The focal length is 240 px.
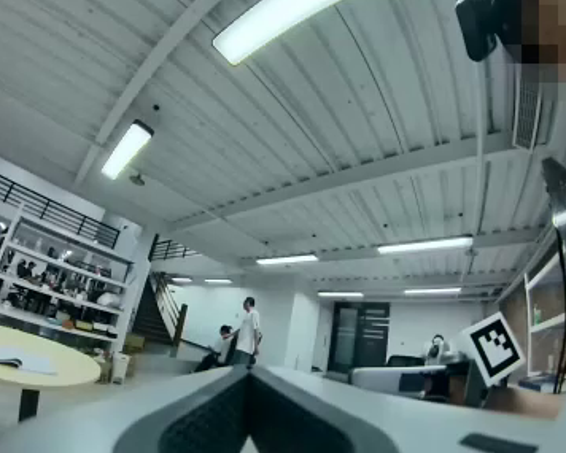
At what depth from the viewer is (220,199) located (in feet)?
11.261

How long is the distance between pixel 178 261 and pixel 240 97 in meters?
5.572

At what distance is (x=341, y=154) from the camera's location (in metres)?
2.382

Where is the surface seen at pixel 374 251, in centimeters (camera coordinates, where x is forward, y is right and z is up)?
(411.1, 160.4, -42.7)

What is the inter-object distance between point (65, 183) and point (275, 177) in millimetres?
3405

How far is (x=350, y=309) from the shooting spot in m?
6.292

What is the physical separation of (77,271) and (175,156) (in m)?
2.125

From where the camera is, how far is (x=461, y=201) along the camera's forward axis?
2.629 metres

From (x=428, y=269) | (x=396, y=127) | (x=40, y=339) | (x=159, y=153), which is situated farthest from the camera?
(x=428, y=269)

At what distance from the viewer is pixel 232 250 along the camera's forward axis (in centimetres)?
537.5

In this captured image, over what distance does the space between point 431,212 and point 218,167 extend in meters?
2.761

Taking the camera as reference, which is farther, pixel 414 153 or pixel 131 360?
pixel 131 360

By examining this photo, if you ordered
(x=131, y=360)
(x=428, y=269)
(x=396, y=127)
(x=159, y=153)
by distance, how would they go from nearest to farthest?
(x=396, y=127), (x=159, y=153), (x=131, y=360), (x=428, y=269)

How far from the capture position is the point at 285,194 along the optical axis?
2893 mm

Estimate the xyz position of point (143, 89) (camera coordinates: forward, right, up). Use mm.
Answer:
(1781, -1187, 1246)

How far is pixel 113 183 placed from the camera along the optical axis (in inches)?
129.78

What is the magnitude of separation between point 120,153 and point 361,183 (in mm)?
2438

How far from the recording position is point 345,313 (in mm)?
6266

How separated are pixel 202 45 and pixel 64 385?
217.8 cm

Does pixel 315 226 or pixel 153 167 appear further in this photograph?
pixel 315 226

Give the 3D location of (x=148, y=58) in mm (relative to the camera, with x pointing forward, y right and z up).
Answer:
(1341, -885, 1198)

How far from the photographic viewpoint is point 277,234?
4.334m

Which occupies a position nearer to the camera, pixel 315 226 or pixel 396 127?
pixel 396 127
